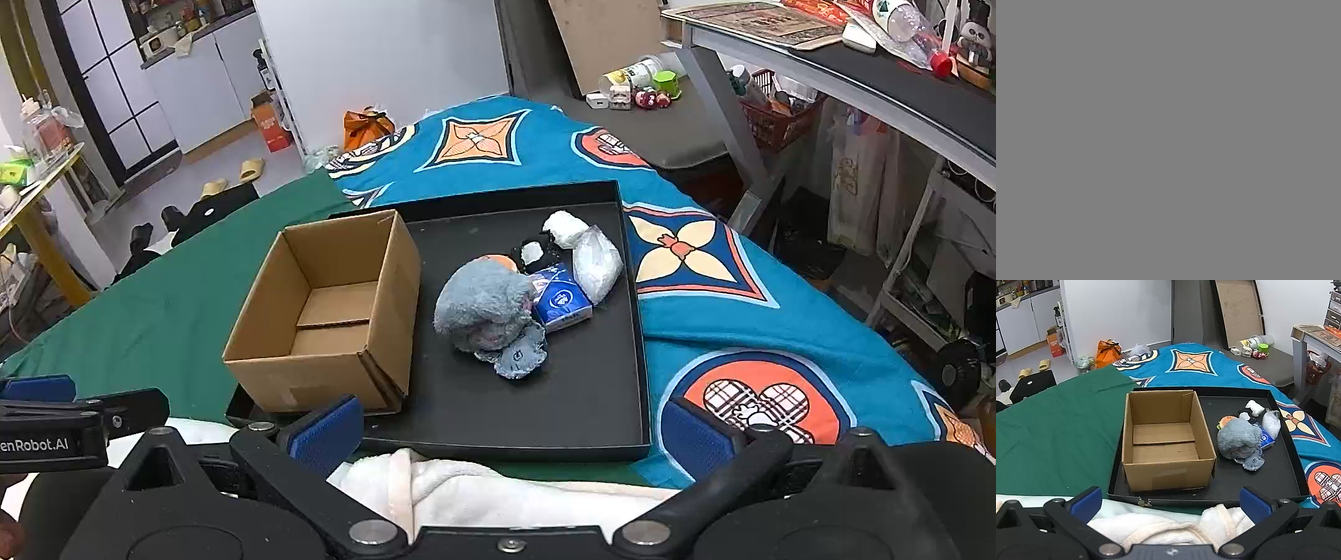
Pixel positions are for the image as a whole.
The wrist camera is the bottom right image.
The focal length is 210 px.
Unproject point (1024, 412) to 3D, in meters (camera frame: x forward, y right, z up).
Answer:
(0.598, -0.489, 0.036)

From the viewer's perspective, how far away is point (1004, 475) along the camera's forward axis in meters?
0.411

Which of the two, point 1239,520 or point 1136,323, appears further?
point 1136,323

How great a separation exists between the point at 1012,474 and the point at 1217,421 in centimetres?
55.4

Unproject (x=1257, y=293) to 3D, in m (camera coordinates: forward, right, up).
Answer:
(0.988, 0.507, 0.751)

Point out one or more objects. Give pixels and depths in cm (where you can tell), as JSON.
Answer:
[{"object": "grey plush toy", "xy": [1239, 439], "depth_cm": 39.8}, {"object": "clear plastic bag", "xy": [1271, 423]}, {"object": "blue patterned blanket", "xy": [1197, 365], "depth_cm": 76.1}, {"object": "black tray", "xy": [1282, 475], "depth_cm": 41.0}, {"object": "green sheet", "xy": [1032, 433], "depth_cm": 52.7}, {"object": "small orange toy", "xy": [1226, 421]}]

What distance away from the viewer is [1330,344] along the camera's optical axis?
1.442 feet

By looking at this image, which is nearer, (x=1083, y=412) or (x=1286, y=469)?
(x=1286, y=469)

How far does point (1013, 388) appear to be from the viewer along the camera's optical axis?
4.907 feet

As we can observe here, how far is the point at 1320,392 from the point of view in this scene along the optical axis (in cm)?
89.4

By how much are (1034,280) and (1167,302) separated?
1.886 m

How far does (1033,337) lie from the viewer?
2.132 m

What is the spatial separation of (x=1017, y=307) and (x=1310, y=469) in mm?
2961

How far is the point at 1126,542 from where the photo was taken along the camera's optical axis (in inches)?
9.86

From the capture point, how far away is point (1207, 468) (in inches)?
13.27

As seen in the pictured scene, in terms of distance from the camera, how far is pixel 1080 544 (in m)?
0.058

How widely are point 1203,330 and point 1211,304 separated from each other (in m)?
0.143

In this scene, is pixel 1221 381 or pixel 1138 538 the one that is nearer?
pixel 1138 538
